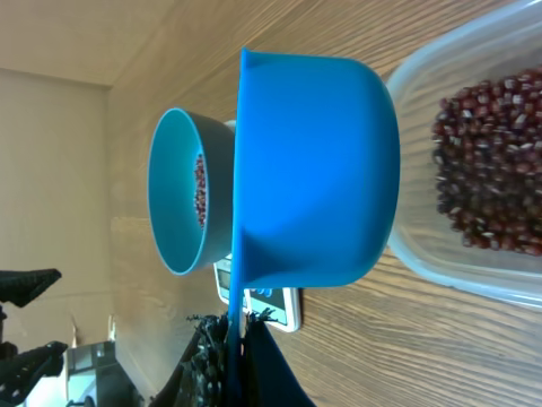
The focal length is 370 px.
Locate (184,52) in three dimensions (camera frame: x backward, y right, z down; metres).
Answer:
(-0.587, -0.142, -0.247)

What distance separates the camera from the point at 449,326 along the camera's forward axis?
24.7 cm

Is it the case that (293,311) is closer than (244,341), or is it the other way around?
(244,341)

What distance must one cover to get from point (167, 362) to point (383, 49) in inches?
25.61

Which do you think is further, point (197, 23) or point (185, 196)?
point (197, 23)

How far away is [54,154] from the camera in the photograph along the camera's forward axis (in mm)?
955

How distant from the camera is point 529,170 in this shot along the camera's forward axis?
0.185 meters

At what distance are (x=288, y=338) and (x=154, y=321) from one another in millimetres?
467

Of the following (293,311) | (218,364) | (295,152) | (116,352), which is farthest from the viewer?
(116,352)

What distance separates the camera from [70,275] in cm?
99.1

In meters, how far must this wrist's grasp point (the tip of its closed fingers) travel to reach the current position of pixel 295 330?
0.282

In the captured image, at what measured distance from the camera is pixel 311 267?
101 mm

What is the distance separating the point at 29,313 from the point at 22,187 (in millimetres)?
338

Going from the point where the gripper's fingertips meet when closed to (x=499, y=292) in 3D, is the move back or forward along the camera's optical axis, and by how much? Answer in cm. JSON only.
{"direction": "forward", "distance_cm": 6.4}

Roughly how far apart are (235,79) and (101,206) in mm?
770

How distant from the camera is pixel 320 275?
0.104 m

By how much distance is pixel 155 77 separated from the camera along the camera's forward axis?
0.710 m

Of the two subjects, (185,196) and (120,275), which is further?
(120,275)

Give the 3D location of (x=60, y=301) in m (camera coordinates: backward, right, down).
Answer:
(-0.975, -0.587, 0.273)

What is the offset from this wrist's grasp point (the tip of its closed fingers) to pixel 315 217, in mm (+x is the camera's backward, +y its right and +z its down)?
(-1, 19, -31)

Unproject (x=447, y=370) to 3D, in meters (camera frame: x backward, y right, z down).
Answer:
(-0.249, 0.116, 0.110)

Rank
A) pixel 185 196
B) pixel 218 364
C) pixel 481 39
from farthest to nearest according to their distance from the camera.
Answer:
pixel 185 196 → pixel 481 39 → pixel 218 364

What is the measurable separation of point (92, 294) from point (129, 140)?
19.09 inches

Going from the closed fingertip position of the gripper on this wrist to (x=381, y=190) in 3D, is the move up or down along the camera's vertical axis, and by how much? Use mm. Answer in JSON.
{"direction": "up", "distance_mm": 38}

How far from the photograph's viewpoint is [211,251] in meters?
0.324

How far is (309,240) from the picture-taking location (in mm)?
97

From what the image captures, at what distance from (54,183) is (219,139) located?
84.2cm
